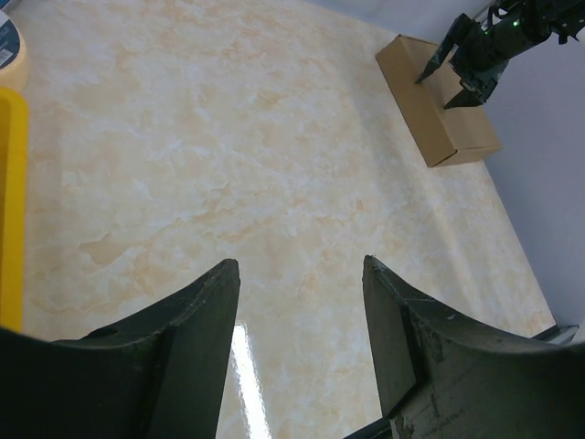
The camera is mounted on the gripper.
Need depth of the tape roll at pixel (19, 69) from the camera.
roughly 13.1 inches
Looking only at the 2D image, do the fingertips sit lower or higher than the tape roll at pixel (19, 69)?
lower
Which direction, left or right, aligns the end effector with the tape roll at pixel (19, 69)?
left
